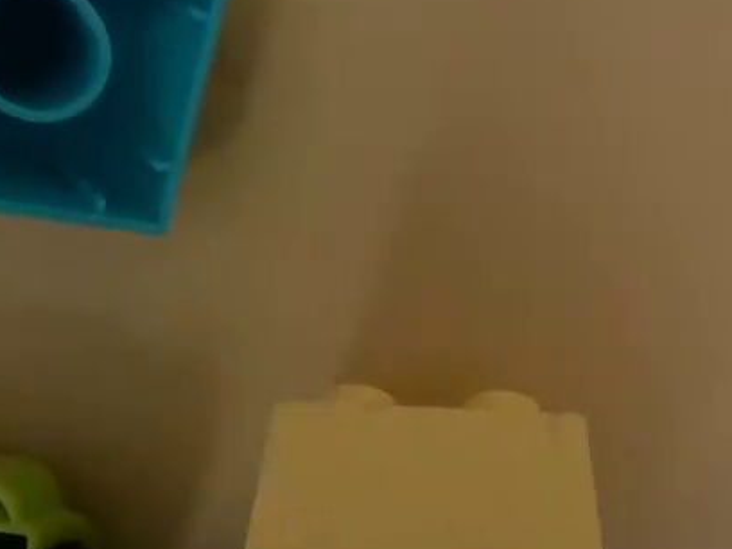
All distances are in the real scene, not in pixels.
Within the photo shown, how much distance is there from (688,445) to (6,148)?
0.089m

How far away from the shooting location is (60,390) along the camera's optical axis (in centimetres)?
10.0

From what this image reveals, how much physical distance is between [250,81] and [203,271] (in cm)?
2.5

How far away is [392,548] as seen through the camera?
0.062 meters

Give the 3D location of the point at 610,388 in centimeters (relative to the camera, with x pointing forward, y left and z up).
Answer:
(9.1, -3.3, -1.5)

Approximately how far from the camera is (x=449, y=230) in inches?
3.51

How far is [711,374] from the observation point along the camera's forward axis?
8.9 centimetres

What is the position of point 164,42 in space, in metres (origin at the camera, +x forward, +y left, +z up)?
(0.078, 0.021, 0.025)

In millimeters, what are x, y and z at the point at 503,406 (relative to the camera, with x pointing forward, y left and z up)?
(73, -14, -14)

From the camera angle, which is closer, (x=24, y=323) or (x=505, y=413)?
(x=505, y=413)

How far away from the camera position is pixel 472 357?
92 mm

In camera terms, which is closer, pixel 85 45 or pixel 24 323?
pixel 85 45

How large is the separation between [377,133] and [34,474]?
6.3 cm

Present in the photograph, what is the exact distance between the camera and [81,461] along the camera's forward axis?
10.2 centimetres

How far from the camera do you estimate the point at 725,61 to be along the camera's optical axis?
0.081m

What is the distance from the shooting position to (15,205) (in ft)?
0.234

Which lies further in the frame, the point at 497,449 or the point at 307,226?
the point at 307,226

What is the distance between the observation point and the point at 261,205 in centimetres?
9.2

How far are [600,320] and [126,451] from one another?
0.226 ft

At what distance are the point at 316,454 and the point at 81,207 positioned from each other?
3.6cm
